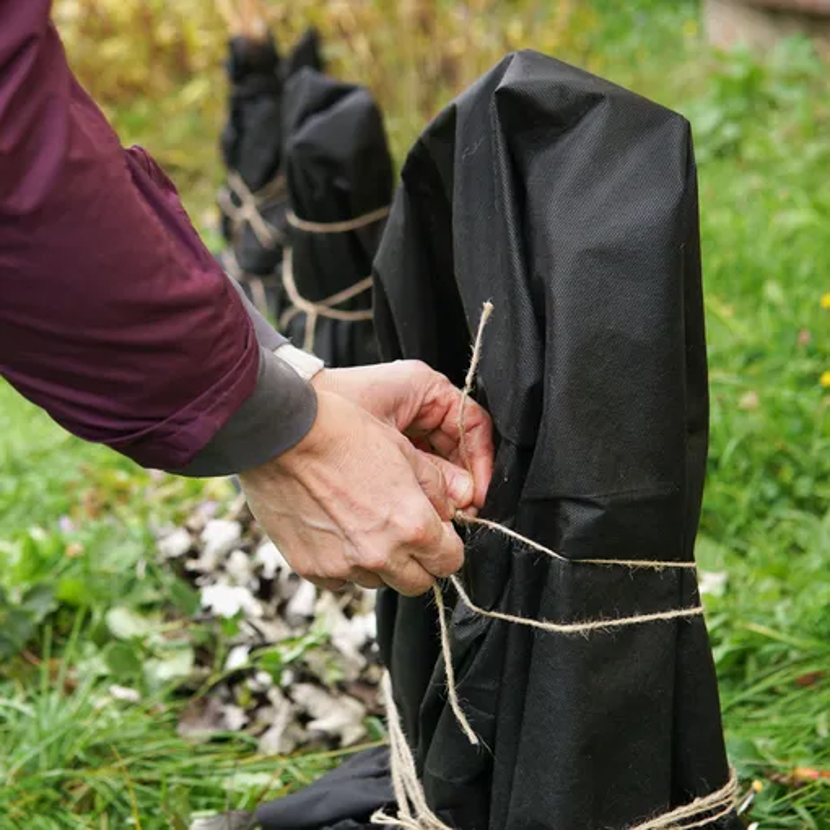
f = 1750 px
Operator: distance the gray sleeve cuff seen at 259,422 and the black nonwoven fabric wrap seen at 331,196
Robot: 0.92 meters
